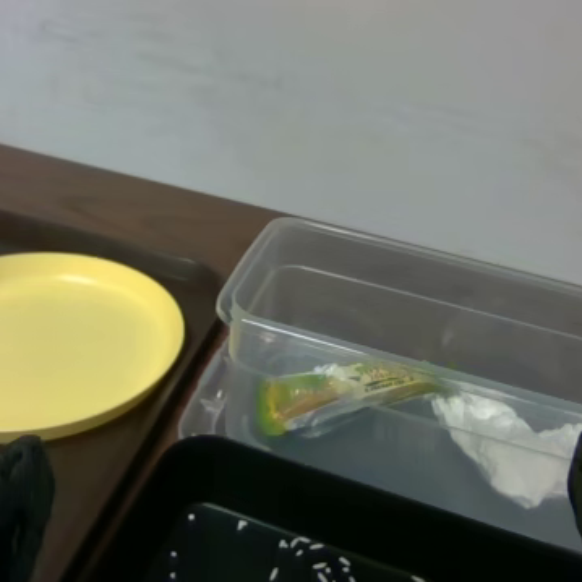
Quick one: depth of the yellow plate at (25, 344)? A rough figure will do. -> 346 millimetres
Align with the yellow plate at (25, 344): left or right? -> left
